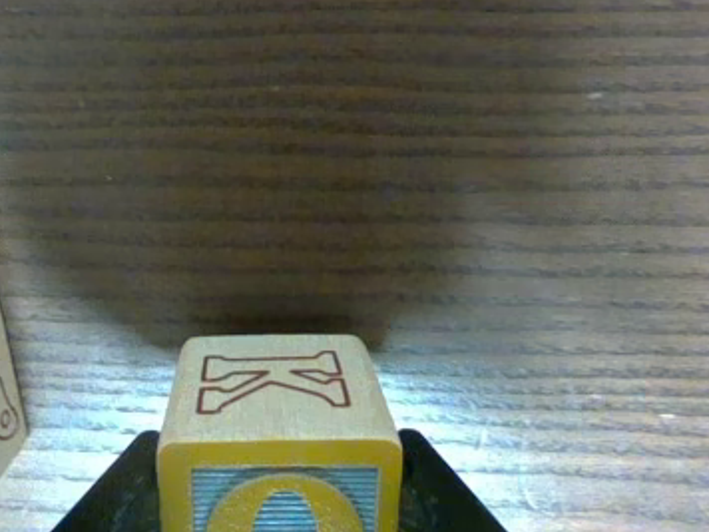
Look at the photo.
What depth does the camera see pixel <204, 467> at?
0.075 m
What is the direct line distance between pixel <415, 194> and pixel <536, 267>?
0.024 m
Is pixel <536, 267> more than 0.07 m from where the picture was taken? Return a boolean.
True
